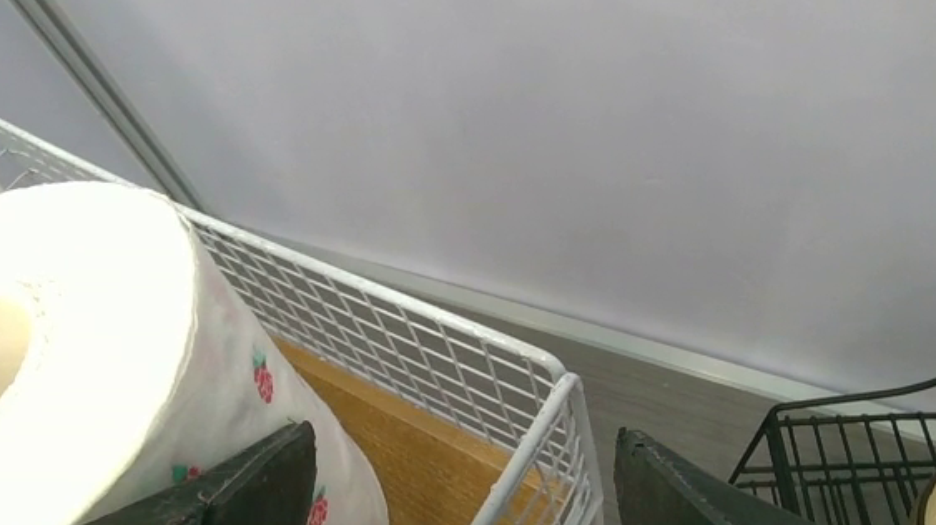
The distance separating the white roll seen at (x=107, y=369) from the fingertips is 0.073 m.
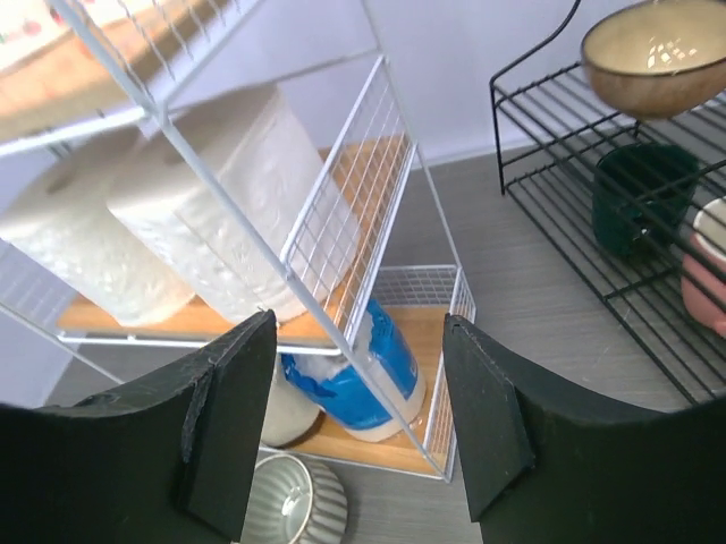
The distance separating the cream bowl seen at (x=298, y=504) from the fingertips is 0.367 m.
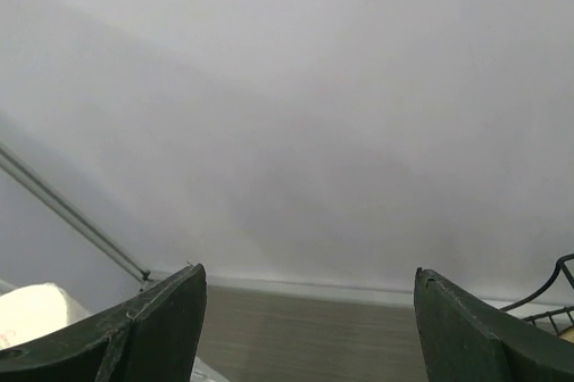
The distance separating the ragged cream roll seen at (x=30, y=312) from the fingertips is 0.161 m.
